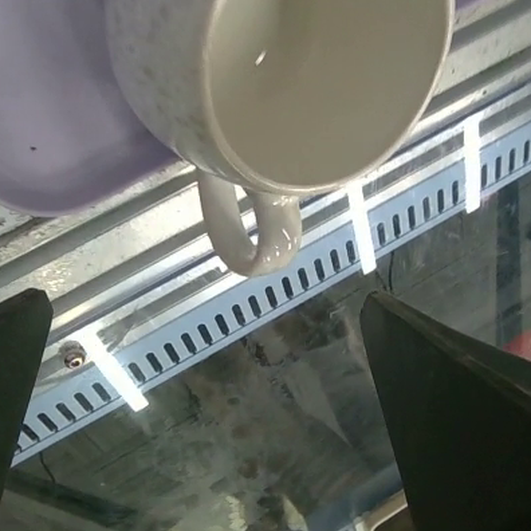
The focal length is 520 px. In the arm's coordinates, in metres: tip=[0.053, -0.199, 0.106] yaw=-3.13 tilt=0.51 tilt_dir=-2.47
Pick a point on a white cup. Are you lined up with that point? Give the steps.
White cup: pixel (280, 34)
Going straight down, the gripper lands at: (118, 171)
Gap right in the image ≈ 0.066 m
Gap up in the image ≈ 0.053 m
Image right, in the arm's axes = (cos(yaw), sin(yaw)) = (cos(-3.13), sin(-3.13)) = (-1.000, -0.012)
Image up, in the arm's axes = (-sin(yaw), cos(yaw)) = (0.012, -1.000)
Move = gap right · image right + gap up · image up = 0.066 · (-1.000, -0.012) + 0.053 · (0.012, -1.000) = (-0.065, -0.054) m
Goal = tip + move = (0.053, -0.199) + (-0.065, -0.054) = (-0.012, -0.253) m
Length of the move = √((-0.065)² + (-0.054)²) = 0.085 m
Lined up (within 0.02 m)? 0.085 ≥ 0.02, so no
